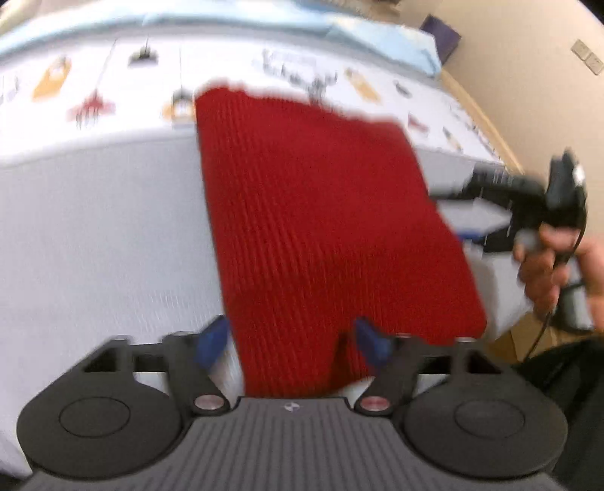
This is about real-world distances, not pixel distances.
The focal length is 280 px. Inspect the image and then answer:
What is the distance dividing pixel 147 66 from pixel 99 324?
401 mm

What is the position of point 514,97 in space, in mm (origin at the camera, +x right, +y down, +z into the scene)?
(1010, -724, 852)

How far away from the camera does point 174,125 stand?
11.73 inches

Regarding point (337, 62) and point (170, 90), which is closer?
point (170, 90)

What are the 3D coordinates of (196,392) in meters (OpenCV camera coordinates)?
(-0.026, 0.036, 0.064)

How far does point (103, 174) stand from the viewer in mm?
237

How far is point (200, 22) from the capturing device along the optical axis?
1.508ft

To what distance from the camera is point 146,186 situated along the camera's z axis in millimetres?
251

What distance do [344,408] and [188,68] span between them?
49.2cm

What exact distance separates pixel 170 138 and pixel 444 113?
0.73 meters

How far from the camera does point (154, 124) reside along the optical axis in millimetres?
288

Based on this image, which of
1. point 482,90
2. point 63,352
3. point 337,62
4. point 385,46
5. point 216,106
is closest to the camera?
point 63,352

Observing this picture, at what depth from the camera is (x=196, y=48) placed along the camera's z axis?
0.40 meters

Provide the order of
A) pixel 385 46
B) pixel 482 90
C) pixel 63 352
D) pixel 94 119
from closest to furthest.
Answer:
pixel 63 352 < pixel 94 119 < pixel 385 46 < pixel 482 90

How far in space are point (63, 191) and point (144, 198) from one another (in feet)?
0.32

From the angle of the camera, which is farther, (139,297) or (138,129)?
(138,129)

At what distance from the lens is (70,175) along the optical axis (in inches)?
8.66

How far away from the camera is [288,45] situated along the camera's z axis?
1.677 feet

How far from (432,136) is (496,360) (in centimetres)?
60.1

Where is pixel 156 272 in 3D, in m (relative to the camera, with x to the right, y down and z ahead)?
(-0.119, 0.016, 0.221)

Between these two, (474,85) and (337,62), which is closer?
(337,62)

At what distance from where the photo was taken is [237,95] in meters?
0.23

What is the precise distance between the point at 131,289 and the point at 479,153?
82.6cm
